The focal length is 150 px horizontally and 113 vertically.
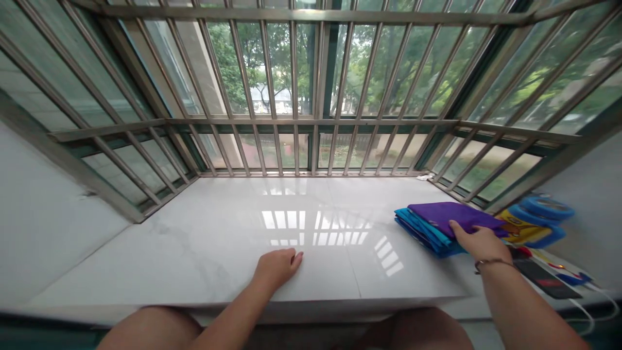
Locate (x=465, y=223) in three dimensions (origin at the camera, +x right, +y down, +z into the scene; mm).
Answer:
(497, 221, 471)

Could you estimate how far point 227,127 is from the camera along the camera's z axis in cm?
79.5

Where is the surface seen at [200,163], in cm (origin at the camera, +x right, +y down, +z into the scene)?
(-71.0, -5.8, 100.4)

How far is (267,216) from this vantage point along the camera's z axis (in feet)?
4.17

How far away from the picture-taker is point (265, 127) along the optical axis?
838 millimetres

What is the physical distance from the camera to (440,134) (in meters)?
0.85

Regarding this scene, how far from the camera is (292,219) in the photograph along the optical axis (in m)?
1.34

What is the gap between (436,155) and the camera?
90.5 centimetres

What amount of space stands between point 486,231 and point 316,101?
801mm

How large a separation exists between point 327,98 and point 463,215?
2.647ft

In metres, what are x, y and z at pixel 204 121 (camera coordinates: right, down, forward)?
(-0.479, -0.301, 0.707)

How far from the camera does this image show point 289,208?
48.20 inches

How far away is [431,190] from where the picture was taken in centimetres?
90.9

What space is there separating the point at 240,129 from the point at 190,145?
352 millimetres

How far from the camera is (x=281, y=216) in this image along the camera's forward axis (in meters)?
1.29

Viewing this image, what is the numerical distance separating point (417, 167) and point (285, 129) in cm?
90.5
